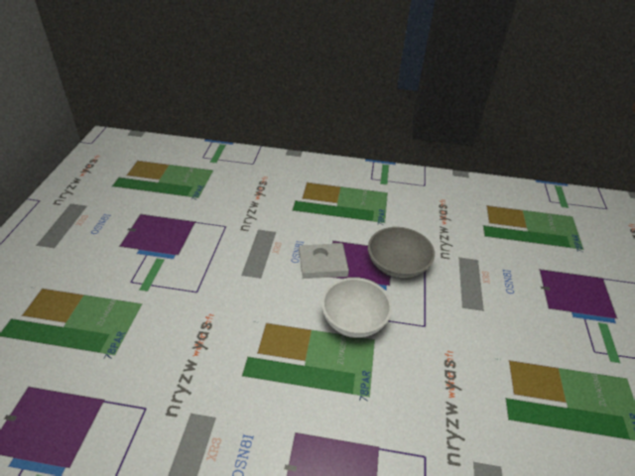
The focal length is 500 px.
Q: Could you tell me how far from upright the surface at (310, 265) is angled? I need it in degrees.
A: 90 degrees
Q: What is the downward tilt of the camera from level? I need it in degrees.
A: 43 degrees
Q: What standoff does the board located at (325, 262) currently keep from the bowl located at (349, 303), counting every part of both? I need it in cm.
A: 3.5 centimeters
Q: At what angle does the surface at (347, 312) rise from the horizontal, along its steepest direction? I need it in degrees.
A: 0 degrees
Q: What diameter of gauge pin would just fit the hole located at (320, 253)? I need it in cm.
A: 2.1 centimeters
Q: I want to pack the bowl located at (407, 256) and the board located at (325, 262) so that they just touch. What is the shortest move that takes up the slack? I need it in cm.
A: 3.2 centimeters
